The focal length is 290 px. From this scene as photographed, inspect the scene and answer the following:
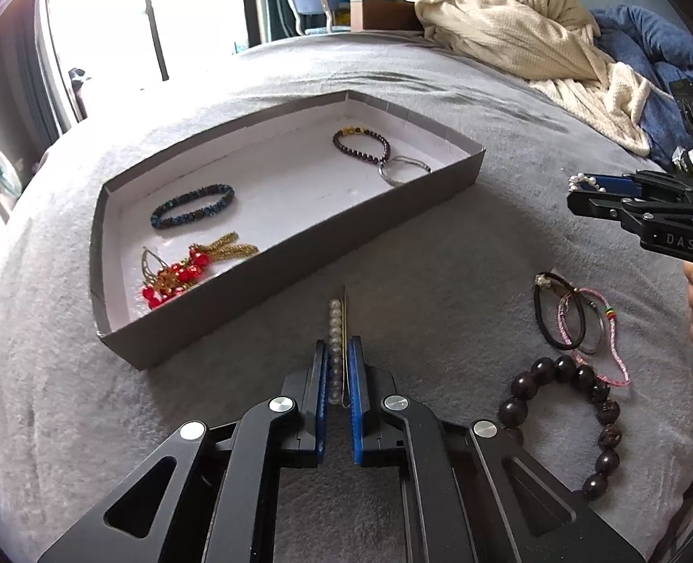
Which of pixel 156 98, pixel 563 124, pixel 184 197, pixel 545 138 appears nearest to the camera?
pixel 184 197

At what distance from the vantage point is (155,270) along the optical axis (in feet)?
0.544

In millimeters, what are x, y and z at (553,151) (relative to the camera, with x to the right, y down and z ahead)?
(294, -182, 297)

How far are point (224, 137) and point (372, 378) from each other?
26.7 centimetres

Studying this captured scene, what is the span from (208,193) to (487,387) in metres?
0.243

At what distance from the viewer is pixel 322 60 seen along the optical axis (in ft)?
1.829

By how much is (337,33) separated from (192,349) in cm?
112.2

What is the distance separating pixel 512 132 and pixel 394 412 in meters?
0.405

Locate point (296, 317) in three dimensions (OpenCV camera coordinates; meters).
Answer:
(-0.026, 0.019, 0.148)

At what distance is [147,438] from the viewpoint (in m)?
0.101

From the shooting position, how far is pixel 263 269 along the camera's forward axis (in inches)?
5.27

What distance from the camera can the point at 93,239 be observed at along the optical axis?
0.142m

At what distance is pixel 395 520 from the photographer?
0.281 feet

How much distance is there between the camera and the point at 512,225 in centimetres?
19.4

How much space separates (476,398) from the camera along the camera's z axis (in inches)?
4.69

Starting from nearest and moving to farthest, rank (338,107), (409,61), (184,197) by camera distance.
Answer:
(184,197), (338,107), (409,61)

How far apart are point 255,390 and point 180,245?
12.3 cm

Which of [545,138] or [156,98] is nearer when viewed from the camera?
[545,138]

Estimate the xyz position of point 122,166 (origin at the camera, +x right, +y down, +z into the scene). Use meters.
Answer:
(-0.299, -0.154, 0.276)

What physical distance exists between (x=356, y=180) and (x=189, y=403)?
19.8 centimetres

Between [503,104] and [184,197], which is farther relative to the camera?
[503,104]

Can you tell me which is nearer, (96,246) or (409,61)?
(96,246)

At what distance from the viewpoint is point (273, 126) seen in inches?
10.64
